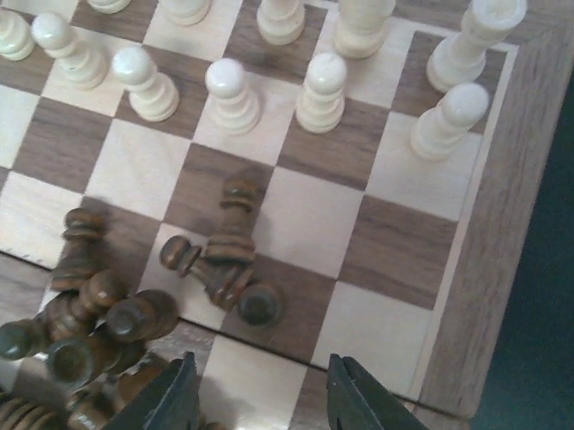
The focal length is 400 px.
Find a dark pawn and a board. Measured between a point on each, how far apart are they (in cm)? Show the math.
Dark pawn: pixel (79, 263), depth ≈ 12.3 cm
Board: pixel (363, 221), depth ≈ 12.7 cm
Gap across the image ≈ 9.1 cm
Depth gap = 12.7 − 12.3 = 0.4 cm
Straight-line distance = √(gap across the image² + depth gap²) = √(9.1² + 0.4²) = 9.1 cm
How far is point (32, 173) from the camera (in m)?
0.141
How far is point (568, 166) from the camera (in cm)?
14.7
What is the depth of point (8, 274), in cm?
13.8
